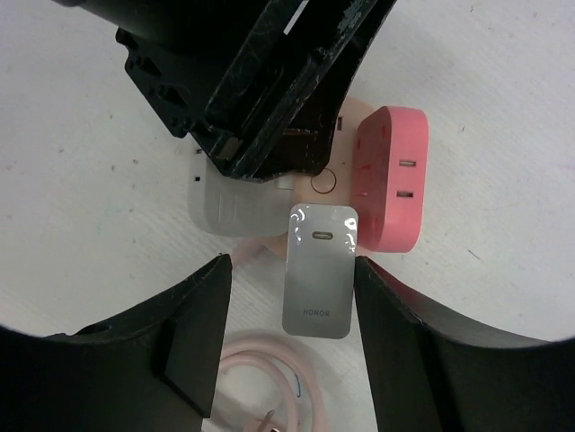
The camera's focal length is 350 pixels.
Operator: I'd like to know which is nearer the camera: pixel [130, 42] or pixel [144, 310]. Reply in plain English.
Robot: It's pixel [144, 310].
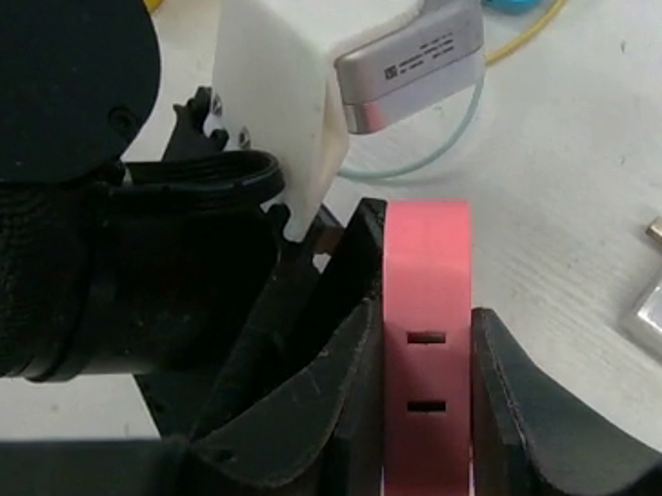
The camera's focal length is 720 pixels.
Operator: I'd like to know which is nearer the camera: pixel [588, 307] or pixel [293, 424]. Reply in plain English.
Robot: It's pixel [293, 424].
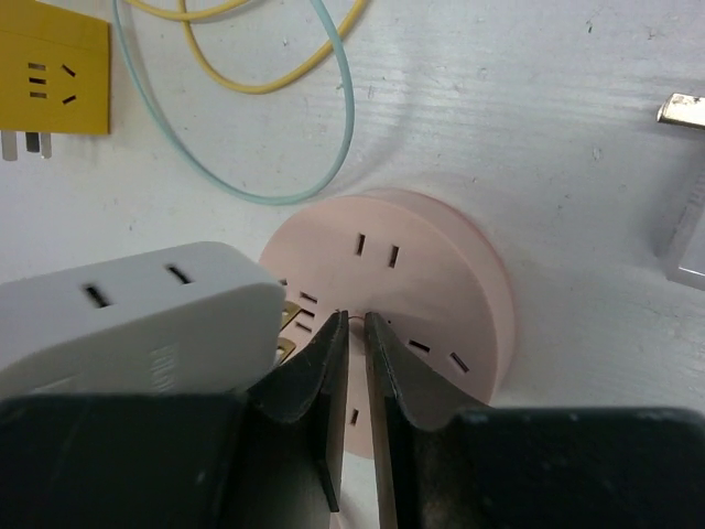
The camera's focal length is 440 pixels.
Operator: I'd like to know which is nearer the camera: pixel [646, 96] or pixel [421, 133]. Reply in plain English.
Robot: It's pixel [646, 96].
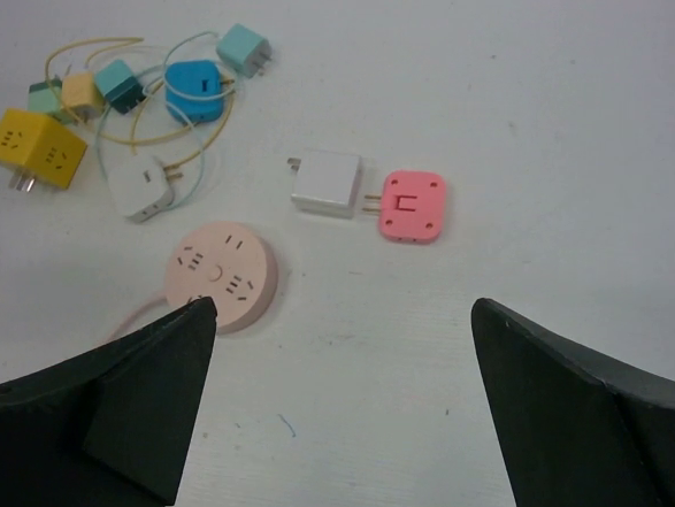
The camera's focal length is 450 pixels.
Operator: I'd like to know which is nearer the camera: pixel [589, 429] or pixel [463, 189]. Reply in plain English.
Robot: It's pixel [589, 429].
